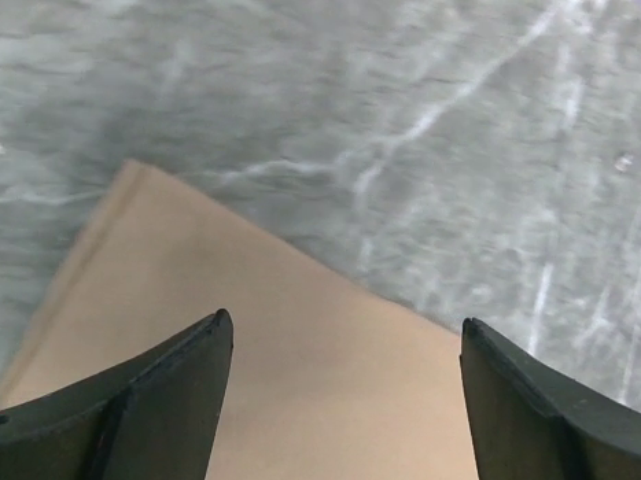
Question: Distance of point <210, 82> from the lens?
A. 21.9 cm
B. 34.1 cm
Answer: A. 21.9 cm

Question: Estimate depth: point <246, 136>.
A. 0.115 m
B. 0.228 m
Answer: B. 0.228 m

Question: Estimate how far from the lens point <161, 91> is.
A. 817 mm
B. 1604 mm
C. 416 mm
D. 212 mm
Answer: D. 212 mm

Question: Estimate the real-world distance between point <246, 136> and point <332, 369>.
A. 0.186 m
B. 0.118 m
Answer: B. 0.118 m

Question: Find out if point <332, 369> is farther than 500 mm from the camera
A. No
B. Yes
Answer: A. No

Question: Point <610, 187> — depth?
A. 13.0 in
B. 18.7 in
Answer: A. 13.0 in

